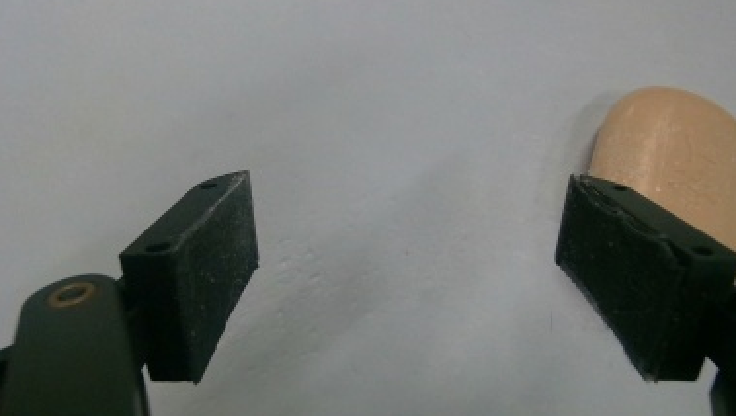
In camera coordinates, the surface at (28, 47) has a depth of 18 cm.
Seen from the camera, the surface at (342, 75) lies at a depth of 18 cm.
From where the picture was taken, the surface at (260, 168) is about 16 cm away.
